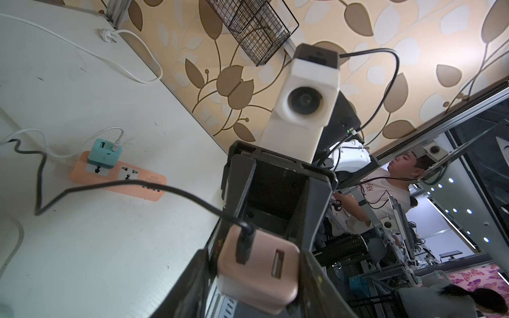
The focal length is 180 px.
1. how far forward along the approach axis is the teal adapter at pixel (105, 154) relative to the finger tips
Still 22 cm.
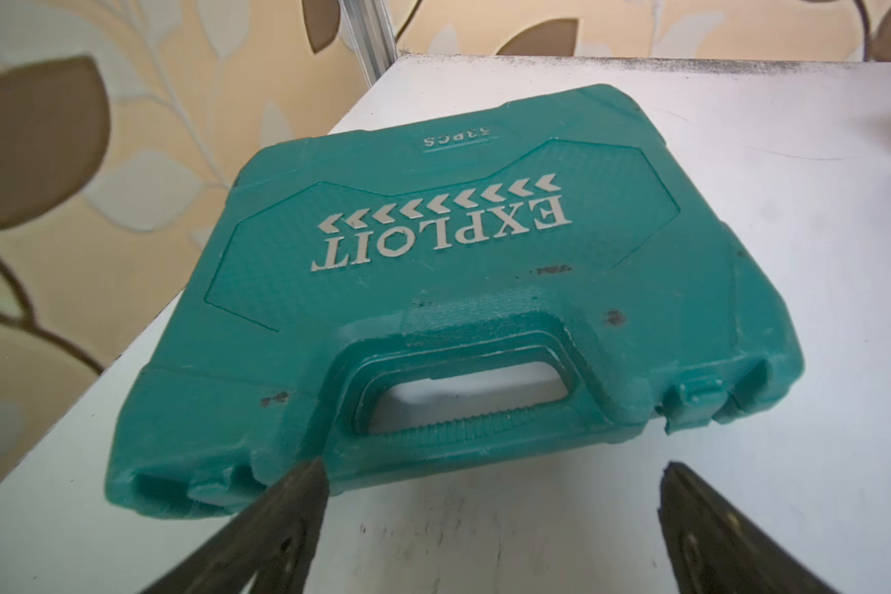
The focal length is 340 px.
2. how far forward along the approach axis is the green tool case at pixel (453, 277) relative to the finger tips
Still 7 cm.
